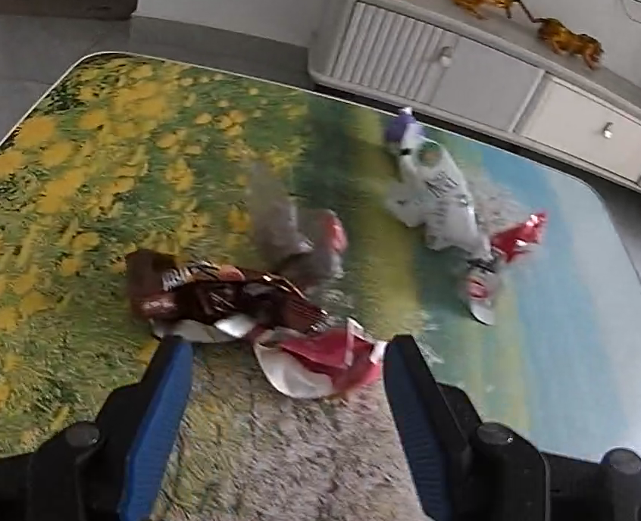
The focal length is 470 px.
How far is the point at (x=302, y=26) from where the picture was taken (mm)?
1339 millimeters
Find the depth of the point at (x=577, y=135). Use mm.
1288 millimeters
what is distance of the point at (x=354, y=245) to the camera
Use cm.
31.0 centimeters
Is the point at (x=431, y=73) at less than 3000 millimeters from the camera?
Yes
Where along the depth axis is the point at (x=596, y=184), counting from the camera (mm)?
1575 millimeters
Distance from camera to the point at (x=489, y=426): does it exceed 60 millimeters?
Yes
